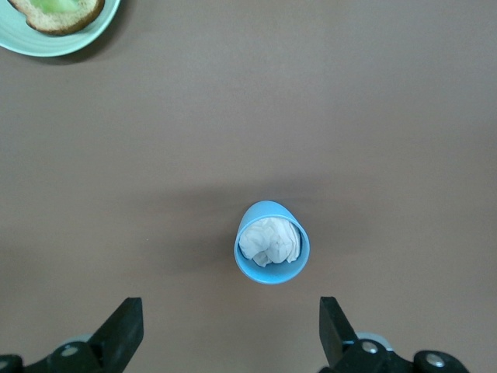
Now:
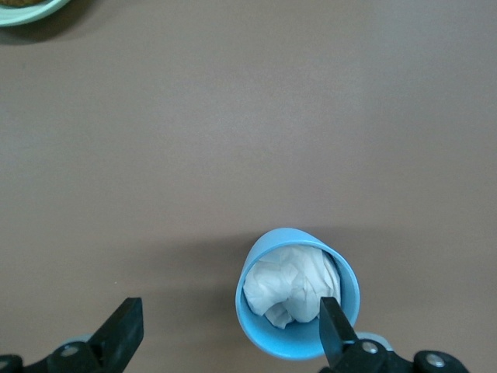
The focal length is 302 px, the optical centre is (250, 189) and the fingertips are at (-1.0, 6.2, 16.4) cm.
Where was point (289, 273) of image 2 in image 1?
[268, 233]
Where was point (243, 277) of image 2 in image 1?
[238, 237]
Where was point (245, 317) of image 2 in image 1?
[239, 260]
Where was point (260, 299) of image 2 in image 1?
[249, 249]
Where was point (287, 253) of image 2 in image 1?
[267, 220]
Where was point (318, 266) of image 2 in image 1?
[286, 229]
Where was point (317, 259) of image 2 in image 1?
[286, 225]
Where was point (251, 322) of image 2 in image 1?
[244, 263]
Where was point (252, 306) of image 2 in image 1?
[244, 253]
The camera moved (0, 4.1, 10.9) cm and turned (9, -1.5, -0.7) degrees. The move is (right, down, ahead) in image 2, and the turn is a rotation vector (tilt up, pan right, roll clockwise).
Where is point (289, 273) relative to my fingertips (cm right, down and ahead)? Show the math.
Match in image 1: (268, 233)
Lens distortion: small
Without the rotation = (268, 233) rotated by (-9, 1.5, 0.7) degrees = (276, 283)
Shift in x = 276 - 289 = -13 px
Pixels from centre = 276 - 250 = 26 px
Depth = (focal length · move right - pixels from centre · move ahead) / shift = (302 · 0 - 26 · 10.9) / (-13) = (0 - 283.4) / (-13) = -283.4 / (-13) = 21.8 cm
Right of the camera = (x - centre x) · depth / focal length = (289 - 250) · 21.8 / 302 = 2.8 cm
Down from the camera = (y - centre y) · depth / focal length = (273 - 189) · 21.8 / 302 = 6.1 cm
Offset = (right, down, depth) - fingertips = (2.8, 6.1, 21.8) - (-1.0, 6.2, 16.4) = (3.8, -0.1, 5.4) cm
Between the fingers? no
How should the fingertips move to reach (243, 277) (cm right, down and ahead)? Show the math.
Match in image 1: (238, 237)
Lens distortion: small, but the point shifts too little to triangulate reliably
Estimated depth ≈ 19.0 cm
Right of the camera = (x - centre x) · depth / focal length = (243 - 250) · 19.0 / 302 = -0.4 cm
Down from the camera = (y - centre y) · depth / focal length = (277 - 189) · 19.0 / 302 = 5.5 cm
Offset = (right, down, depth) - fingertips = (-0.4, 5.5, 19.0) - (-1.0, 6.2, 16.4) = (0.6, -0.7, 2.6) cm
Between the fingers? no
